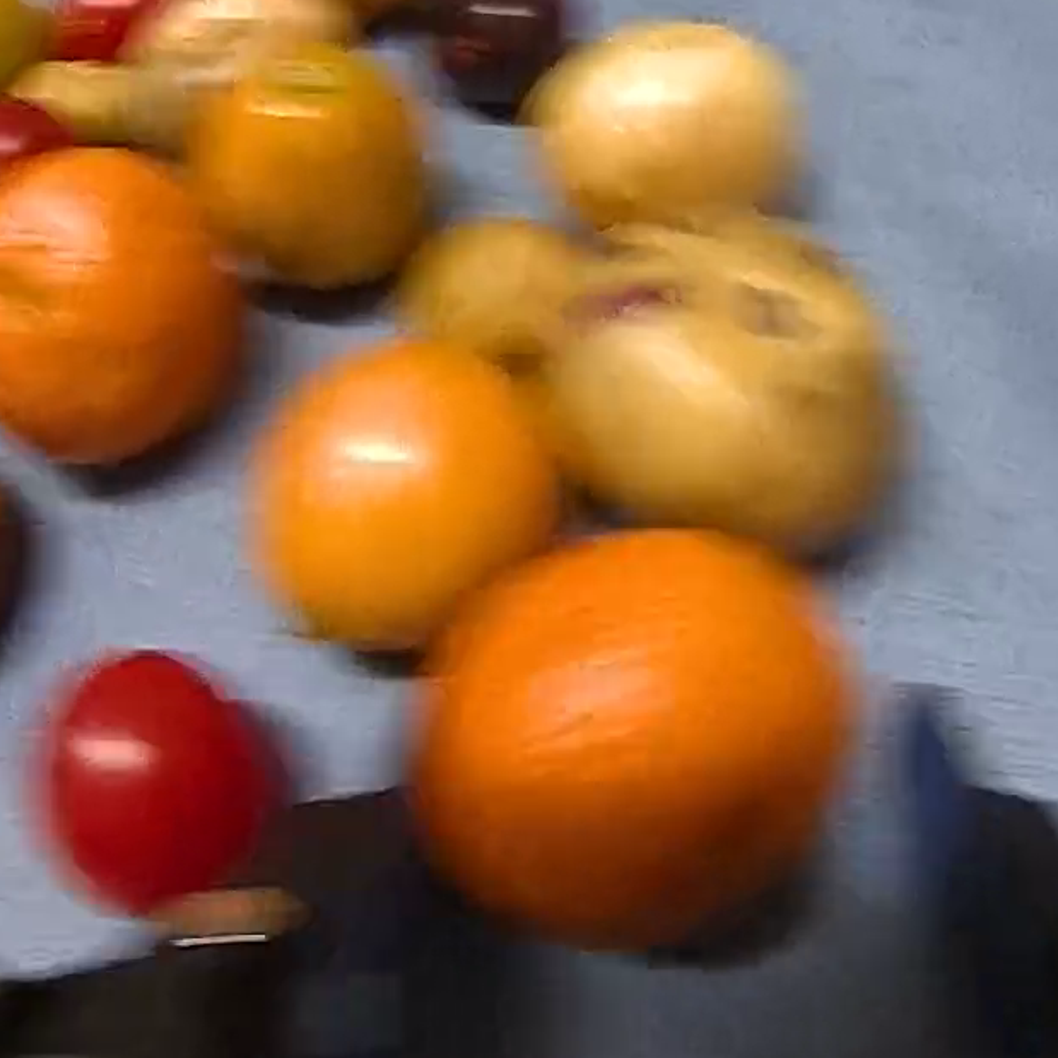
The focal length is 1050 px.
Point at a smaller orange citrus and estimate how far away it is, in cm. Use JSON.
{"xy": [404, 477], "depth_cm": 11.1}
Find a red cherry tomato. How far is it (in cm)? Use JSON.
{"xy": [156, 778], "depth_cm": 9.6}
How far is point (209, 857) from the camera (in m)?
0.098
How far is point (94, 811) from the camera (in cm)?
9.3
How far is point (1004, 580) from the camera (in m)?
0.131
